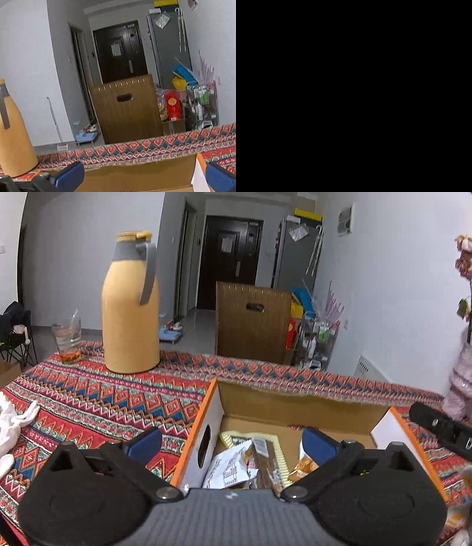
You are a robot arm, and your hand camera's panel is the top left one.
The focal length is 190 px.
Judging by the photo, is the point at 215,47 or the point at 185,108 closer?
the point at 215,47

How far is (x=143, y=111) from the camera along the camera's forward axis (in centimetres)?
110.1

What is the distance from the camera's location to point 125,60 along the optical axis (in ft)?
15.477

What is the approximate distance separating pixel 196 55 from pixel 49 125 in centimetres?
244.1

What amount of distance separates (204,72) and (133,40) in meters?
2.816

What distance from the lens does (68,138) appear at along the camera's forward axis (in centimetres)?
283.9

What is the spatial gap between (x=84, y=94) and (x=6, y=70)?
1592 millimetres

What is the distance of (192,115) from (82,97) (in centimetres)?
221.4

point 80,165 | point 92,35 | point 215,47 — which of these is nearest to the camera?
point 80,165

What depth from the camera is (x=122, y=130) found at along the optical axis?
109.4cm

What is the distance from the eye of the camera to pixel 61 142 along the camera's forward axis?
113.02 inches

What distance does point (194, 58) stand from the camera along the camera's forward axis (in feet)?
8.066

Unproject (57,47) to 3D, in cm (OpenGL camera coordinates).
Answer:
(-97.5, 78.8, -280.6)

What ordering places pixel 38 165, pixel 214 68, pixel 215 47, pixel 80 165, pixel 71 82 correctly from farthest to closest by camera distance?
pixel 71 82 → pixel 214 68 → pixel 215 47 → pixel 38 165 → pixel 80 165

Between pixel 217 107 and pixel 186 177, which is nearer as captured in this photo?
pixel 186 177

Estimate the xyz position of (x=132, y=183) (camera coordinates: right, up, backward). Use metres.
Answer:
(0.025, -0.162, -0.318)

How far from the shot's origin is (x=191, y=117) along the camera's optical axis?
6.243ft

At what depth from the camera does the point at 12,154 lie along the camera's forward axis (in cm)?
49.5

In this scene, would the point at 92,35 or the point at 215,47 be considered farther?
the point at 92,35

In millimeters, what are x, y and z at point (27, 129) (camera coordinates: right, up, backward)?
(-1572, -516, -2923)

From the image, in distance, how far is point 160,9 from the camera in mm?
2751

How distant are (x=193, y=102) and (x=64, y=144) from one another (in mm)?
2058

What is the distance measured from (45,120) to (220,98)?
2514mm
